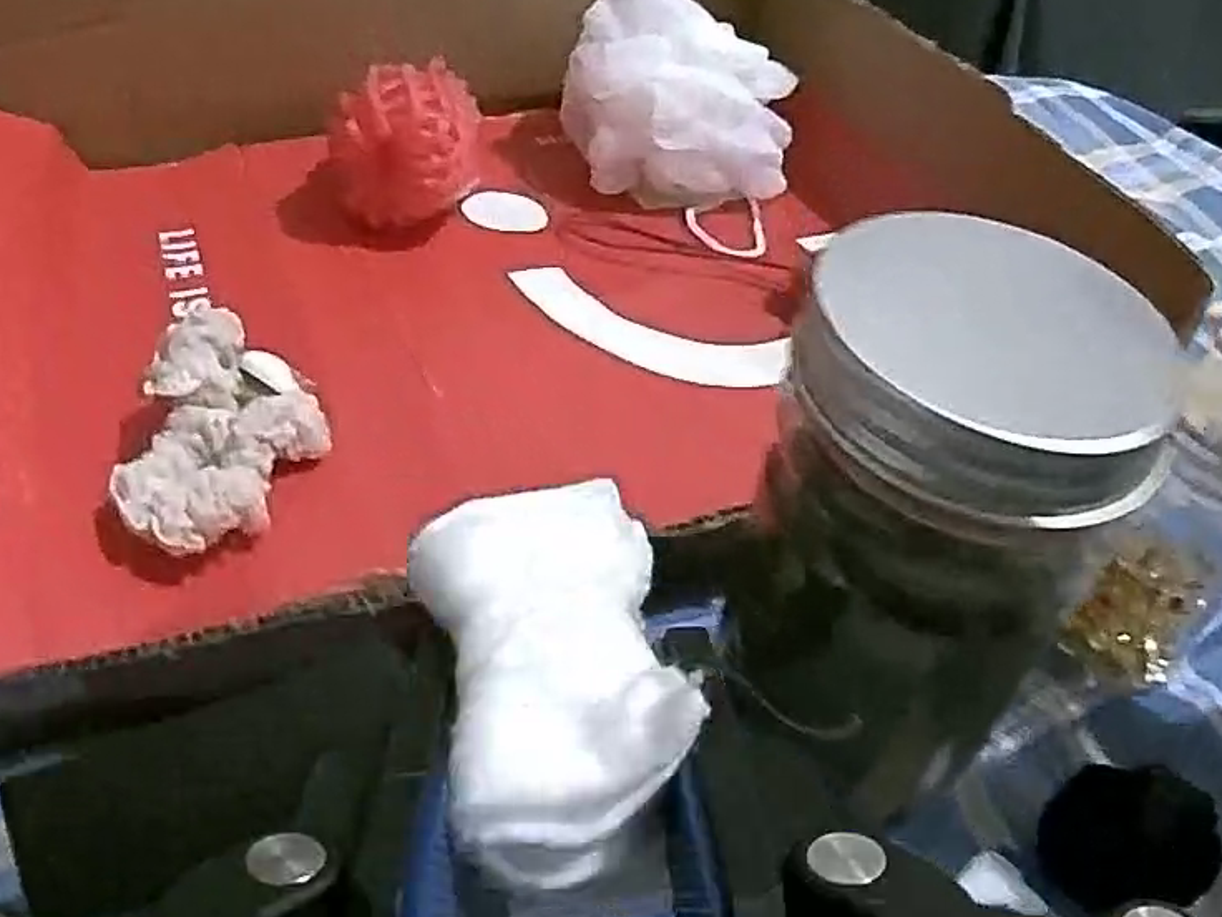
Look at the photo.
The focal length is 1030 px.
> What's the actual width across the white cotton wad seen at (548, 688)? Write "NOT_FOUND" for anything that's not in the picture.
2.3 centimetres.
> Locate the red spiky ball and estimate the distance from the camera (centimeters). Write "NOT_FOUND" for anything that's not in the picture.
(395, 148), 32.4 centimetres
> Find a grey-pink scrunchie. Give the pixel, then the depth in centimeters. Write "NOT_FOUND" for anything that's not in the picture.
(215, 449), 24.3 centimetres
